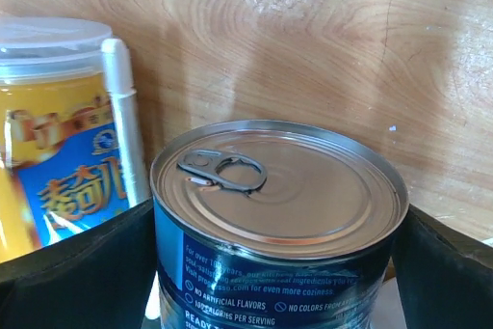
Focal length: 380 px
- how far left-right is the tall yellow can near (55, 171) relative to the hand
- left 76 mm
